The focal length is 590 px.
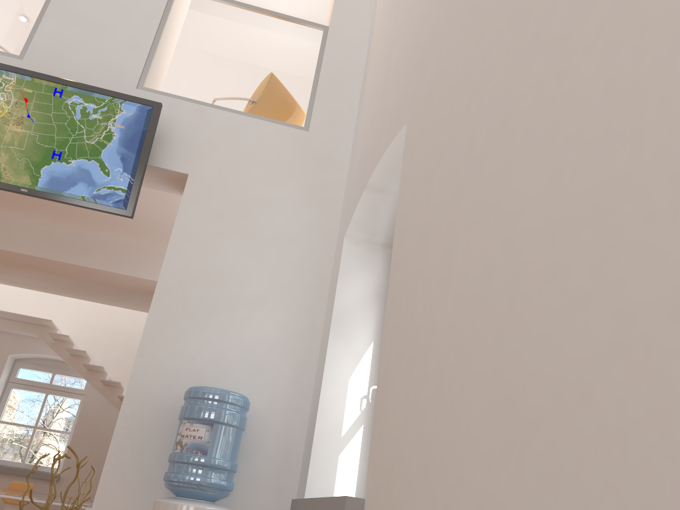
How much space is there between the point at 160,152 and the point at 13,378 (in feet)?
23.7

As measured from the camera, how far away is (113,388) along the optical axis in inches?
349

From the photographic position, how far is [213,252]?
3.98 metres

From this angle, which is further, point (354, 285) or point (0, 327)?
point (0, 327)

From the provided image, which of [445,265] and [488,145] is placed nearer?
[488,145]

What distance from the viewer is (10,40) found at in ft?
14.1

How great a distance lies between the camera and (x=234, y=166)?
14.0 feet

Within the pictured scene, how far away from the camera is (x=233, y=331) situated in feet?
12.5

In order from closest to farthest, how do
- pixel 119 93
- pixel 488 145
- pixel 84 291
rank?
1. pixel 488 145
2. pixel 119 93
3. pixel 84 291

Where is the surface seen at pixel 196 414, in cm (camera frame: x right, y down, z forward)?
(-77, 86, 316)

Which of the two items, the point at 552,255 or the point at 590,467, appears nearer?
the point at 590,467

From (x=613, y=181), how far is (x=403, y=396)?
1.08 metres

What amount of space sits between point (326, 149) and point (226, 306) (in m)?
1.46

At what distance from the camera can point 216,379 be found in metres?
3.67

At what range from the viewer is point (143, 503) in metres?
3.32

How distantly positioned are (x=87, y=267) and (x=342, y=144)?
10.9 ft

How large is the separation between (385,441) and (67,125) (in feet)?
10.3

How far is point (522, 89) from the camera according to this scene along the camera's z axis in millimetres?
1452

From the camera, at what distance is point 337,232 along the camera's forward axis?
4243mm

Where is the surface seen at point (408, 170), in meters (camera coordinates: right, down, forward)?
(0.29, -0.35, 2.48)

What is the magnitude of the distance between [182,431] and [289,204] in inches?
69.6

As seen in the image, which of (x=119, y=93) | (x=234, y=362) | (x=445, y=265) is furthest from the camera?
(x=119, y=93)

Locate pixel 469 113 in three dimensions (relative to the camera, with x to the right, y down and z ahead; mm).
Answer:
(401, -441, 1830)
